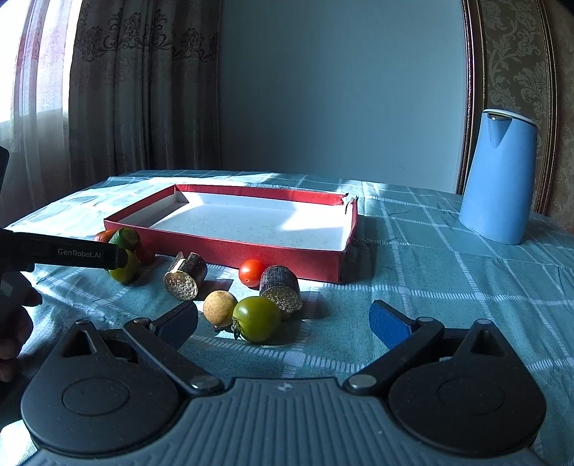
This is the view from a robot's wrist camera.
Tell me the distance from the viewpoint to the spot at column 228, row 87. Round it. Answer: Its depth is about 127 centimetres.
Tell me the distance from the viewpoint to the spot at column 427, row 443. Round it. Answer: Its depth is about 3 centimetres.
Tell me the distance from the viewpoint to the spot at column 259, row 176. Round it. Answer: Its depth is about 66 centimetres.
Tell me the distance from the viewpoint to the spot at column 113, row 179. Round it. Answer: Its depth is about 66 centimetres.
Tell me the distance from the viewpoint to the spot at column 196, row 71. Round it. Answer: Its depth is about 114 centimetres.
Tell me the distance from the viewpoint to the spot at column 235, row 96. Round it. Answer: Its depth is about 127 centimetres.
